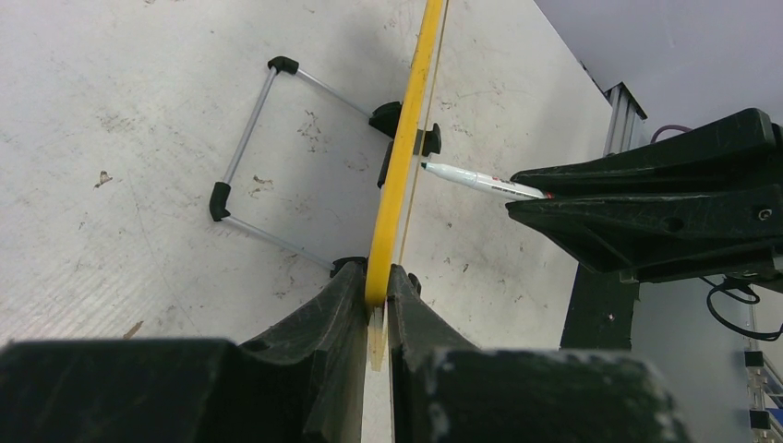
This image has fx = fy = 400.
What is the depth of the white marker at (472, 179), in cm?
23.6
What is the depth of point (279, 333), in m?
0.081
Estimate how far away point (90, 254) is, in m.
0.224
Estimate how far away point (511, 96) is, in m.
0.528
